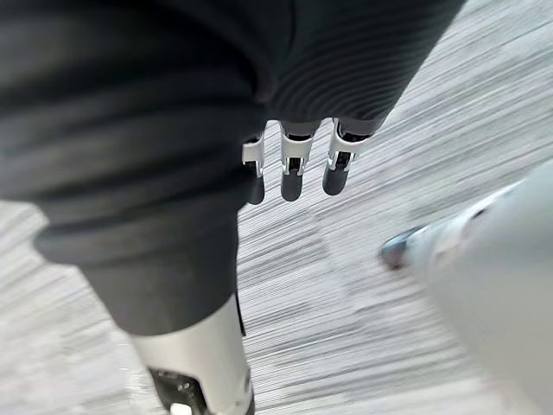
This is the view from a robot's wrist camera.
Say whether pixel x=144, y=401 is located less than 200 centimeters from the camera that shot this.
Yes
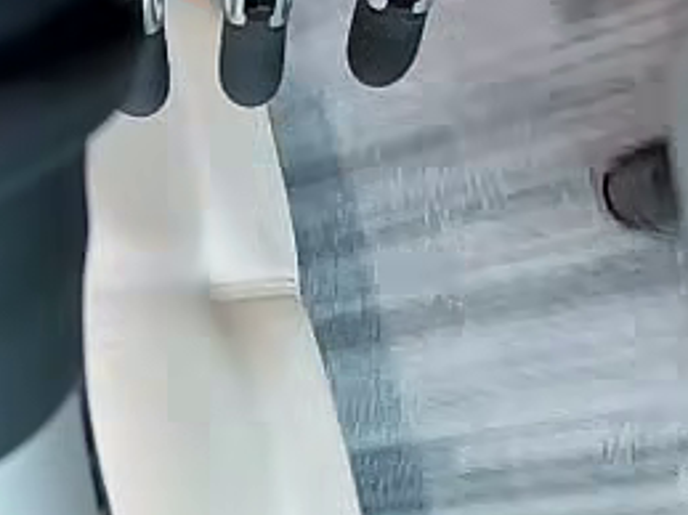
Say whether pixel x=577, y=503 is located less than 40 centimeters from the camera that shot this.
No
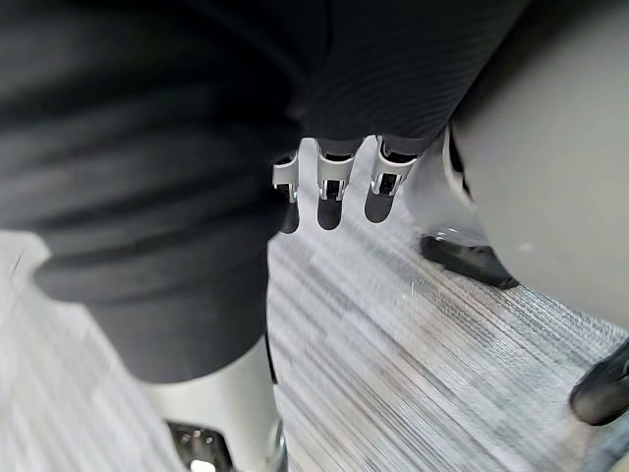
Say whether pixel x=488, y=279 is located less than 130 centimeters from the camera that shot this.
Yes
